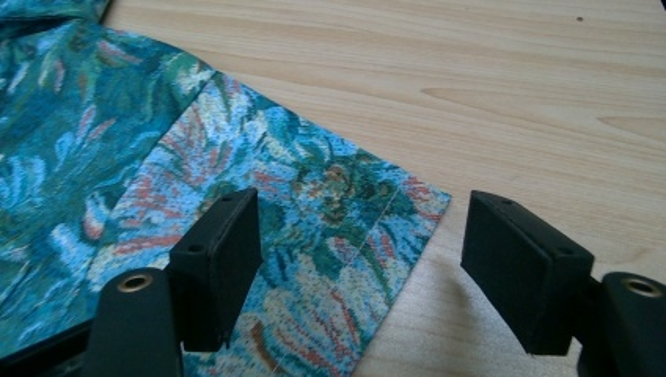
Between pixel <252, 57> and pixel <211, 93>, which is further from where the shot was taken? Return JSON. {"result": "pixel <252, 57>"}
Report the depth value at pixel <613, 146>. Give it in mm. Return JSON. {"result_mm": 137}
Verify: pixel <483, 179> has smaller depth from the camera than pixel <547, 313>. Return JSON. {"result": false}
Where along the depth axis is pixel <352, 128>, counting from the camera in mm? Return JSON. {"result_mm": 150}
